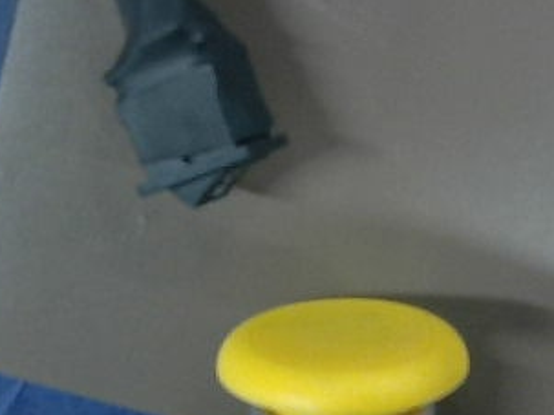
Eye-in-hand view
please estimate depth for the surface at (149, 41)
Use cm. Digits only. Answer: 12.9
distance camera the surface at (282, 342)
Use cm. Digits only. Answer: 13.1
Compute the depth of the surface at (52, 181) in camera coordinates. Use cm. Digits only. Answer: 15.0
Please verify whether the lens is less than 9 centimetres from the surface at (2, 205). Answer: No.
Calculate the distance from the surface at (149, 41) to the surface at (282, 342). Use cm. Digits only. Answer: 5.0
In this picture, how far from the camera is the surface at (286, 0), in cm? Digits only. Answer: 14.5
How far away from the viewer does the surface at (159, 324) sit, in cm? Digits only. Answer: 15.3
